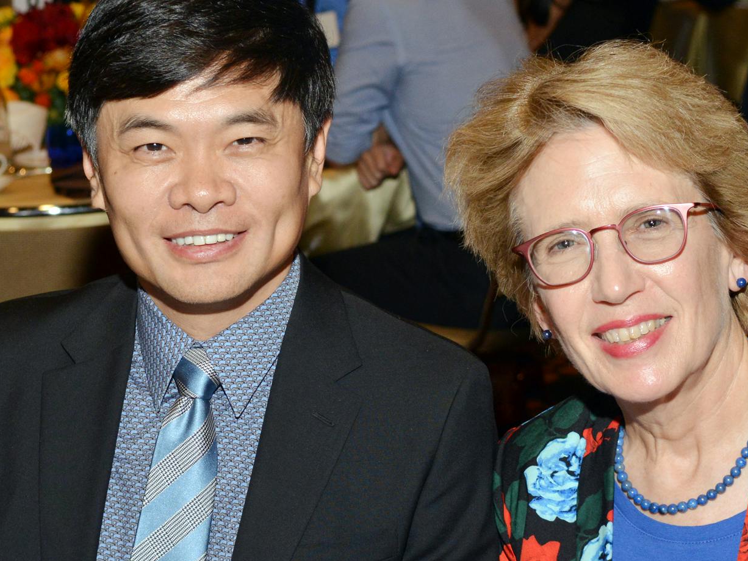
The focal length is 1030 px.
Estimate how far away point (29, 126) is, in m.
3.43
